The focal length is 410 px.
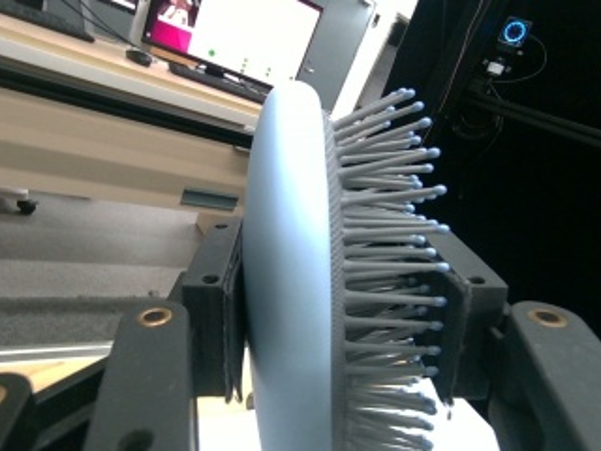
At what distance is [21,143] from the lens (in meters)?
1.075

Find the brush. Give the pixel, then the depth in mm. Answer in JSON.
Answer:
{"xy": [325, 282], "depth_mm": 77}

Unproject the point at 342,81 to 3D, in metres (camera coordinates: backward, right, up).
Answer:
(-5.006, 0.508, 1.756)

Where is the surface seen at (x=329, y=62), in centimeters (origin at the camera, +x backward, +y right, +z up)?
(-475.2, 33.0, 188.9)

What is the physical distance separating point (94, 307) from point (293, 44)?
1.218 meters

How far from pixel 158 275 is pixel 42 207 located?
61.2 centimetres

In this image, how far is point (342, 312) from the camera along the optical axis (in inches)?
3.10

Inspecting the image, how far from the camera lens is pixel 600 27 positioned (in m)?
1.082

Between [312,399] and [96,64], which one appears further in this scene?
[96,64]

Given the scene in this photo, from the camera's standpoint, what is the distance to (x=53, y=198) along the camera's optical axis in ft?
5.884

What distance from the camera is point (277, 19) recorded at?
1537mm

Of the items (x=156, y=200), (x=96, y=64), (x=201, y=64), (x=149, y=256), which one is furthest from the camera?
(x=149, y=256)

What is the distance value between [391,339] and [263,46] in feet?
5.432

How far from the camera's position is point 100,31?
4.823 ft

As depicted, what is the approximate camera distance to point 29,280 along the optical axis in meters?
1.290

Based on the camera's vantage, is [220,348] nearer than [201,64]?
Yes

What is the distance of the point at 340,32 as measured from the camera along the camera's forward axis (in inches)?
183.12

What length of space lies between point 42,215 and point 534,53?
6.130 ft
